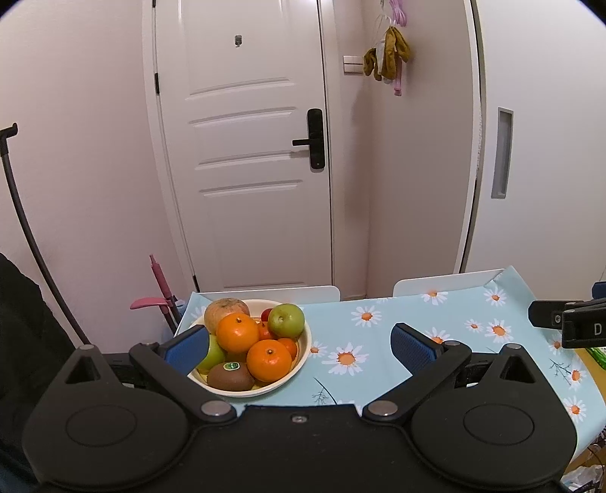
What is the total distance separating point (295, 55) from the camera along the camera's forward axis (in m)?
0.99

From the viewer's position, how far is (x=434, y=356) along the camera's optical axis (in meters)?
0.10

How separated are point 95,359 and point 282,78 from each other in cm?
127.9

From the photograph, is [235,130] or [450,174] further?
[235,130]

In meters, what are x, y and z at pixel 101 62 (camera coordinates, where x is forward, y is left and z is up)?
(0.642, 0.726, 0.734)

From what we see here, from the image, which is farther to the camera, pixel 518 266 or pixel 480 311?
pixel 518 266

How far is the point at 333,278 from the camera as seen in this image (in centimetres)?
155.1

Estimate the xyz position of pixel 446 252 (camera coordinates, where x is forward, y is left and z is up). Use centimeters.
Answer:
(62.2, -35.8, 2.5)

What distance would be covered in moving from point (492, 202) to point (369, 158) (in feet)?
2.64

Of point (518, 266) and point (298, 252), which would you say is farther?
point (298, 252)

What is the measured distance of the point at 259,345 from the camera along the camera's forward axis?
0.35 meters

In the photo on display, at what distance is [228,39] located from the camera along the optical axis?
934 mm

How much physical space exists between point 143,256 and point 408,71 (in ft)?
3.97

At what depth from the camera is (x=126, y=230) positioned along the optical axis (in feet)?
3.15

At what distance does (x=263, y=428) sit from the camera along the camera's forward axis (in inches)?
2.15

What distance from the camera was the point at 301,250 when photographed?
4.773 ft

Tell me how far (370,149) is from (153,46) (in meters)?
1.17

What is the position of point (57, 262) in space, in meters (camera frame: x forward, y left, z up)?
(0.575, 0.675, 0.002)

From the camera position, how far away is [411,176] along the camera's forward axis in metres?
0.79

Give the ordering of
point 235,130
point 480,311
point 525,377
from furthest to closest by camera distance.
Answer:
point 235,130 > point 480,311 > point 525,377

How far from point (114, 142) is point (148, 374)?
1119 mm

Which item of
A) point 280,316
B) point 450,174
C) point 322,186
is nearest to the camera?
point 280,316

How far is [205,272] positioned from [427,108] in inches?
52.00
